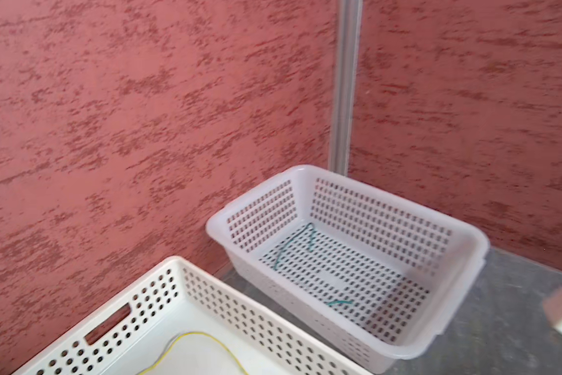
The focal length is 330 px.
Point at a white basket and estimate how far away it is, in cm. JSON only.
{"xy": [384, 253], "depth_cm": 58.1}
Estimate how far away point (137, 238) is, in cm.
46.3
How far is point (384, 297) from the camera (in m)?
0.519
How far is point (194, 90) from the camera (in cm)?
45.1
